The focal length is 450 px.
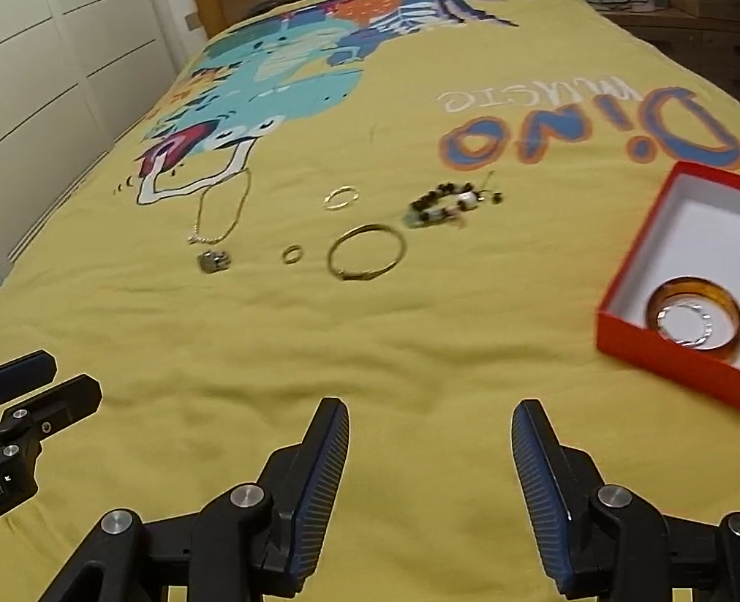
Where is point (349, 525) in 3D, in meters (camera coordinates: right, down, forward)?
(-0.014, 0.123, 0.226)

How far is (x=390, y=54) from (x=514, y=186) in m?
0.625

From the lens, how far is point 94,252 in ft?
1.951

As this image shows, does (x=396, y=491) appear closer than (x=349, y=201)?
Yes

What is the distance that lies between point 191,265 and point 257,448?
0.842ft

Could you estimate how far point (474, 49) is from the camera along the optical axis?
76.6 cm

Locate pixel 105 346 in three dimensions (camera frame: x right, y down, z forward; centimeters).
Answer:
(-28.5, 4.8, 42.1)

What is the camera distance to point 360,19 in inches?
48.01

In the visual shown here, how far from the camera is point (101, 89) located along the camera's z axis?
4.573 feet

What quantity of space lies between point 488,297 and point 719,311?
17.1cm

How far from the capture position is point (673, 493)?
7.02 inches

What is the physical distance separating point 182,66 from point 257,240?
1.981 m

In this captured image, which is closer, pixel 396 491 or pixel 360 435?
pixel 396 491

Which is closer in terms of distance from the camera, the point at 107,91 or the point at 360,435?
the point at 360,435

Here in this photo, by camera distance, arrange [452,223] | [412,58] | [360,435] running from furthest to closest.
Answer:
[412,58] > [452,223] > [360,435]

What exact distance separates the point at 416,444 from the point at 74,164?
1612mm

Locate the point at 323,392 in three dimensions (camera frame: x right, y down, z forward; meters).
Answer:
(-0.032, 0.061, 0.299)

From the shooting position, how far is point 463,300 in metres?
0.321

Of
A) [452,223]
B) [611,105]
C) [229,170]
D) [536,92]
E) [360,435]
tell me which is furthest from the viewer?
[229,170]

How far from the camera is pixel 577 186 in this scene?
0.375m

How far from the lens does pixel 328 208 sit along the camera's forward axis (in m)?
0.457

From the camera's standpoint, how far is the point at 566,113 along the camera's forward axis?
467 mm

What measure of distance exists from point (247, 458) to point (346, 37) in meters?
1.162
